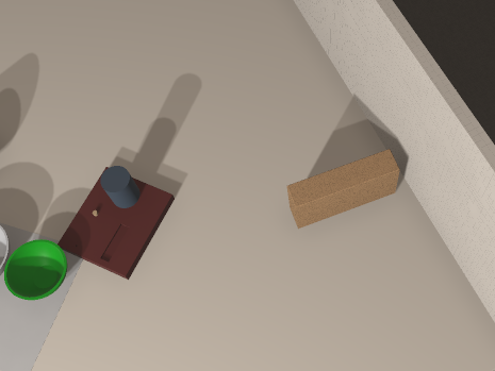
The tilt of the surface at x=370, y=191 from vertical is 0 deg.
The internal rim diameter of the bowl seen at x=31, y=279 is 8.8 cm.
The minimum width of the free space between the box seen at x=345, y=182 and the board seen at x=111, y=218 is 19.4 cm.
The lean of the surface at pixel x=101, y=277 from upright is 90 deg.
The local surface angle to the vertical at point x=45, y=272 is 90 deg.
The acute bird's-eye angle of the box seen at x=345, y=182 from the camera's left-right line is 19 deg.
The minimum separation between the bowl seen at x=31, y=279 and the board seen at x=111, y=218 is 1.1 cm.
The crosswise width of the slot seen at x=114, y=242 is 1.6 cm.
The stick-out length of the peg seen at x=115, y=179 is 6.7 cm.
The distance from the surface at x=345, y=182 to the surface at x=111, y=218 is 38.8 cm.
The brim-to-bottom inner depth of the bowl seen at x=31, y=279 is 4.2 cm.
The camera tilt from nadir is 24 deg.
